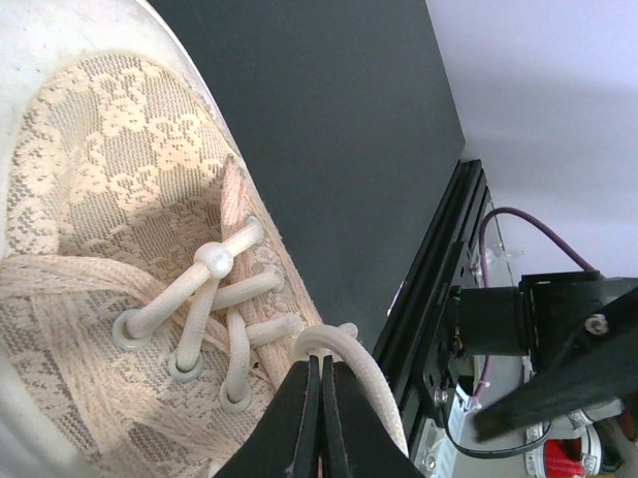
In this image, the depth of pixel [474, 311] is roughly 0.36 m.
In this image, the depth of pixel [13, 418] is roughly 0.08 m.
In this image, the depth of pixel [130, 23] is roughly 0.10 m.
In this image, the depth of pixel [364, 416] is roughly 0.06 m.
